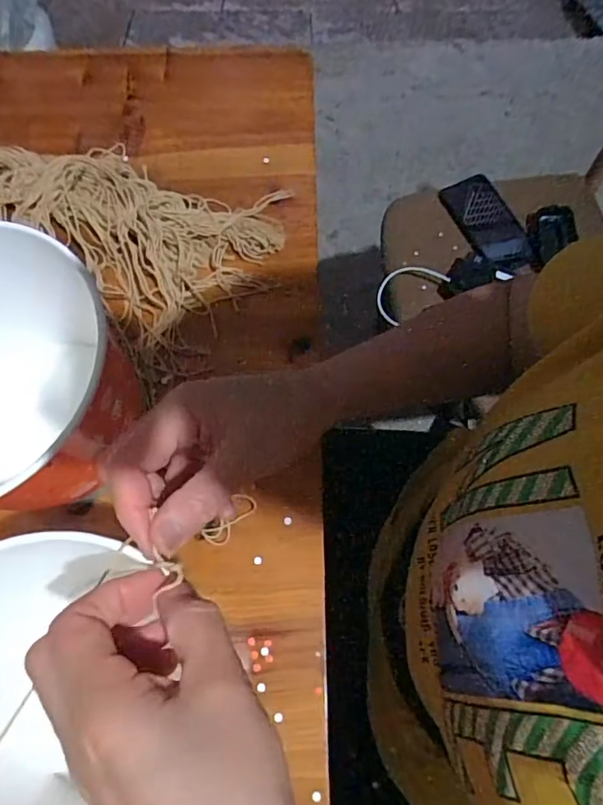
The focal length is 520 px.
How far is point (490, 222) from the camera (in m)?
0.803
